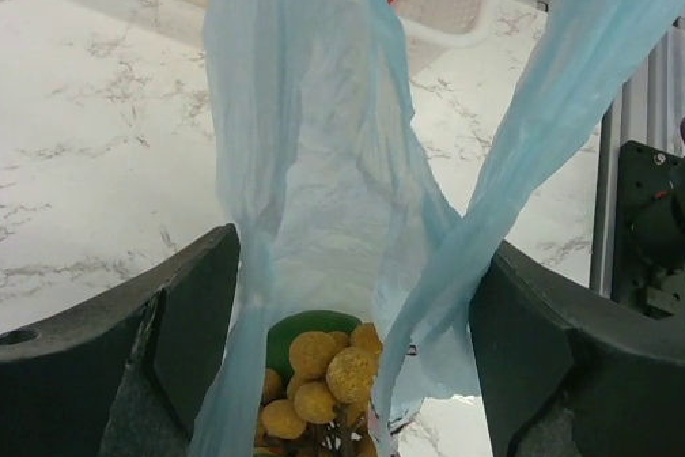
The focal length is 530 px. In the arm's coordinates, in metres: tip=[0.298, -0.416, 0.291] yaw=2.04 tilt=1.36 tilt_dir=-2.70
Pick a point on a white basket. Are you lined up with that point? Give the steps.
White basket: pixel (446, 11)
Spot straight below the gripper: (303, 342)
Offset right in the image ≈ 0.136 m
Offset up in the image ≈ 0.339 m
Image right, in the arm's axes = (cos(yaw), sin(yaw)) = (cos(2.04), sin(2.04)) = (-0.452, 0.892)
Image up, in the arm's axes = (-sin(yaw), cos(yaw)) = (-0.892, -0.452)
Move = offset right * image right + offset up * image up = 0.136 * (-0.452, 0.892) + 0.339 * (-0.892, -0.452) = (-0.364, -0.032) m
Goal = tip + move = (0.298, -0.416) + (-0.364, -0.032) = (-0.066, -0.448) m
Length of the move = sqrt((-0.364)^2 + (-0.032)^2) = 0.365 m
Lined up (within 0.02 m)? 0.365 >= 0.02, so no
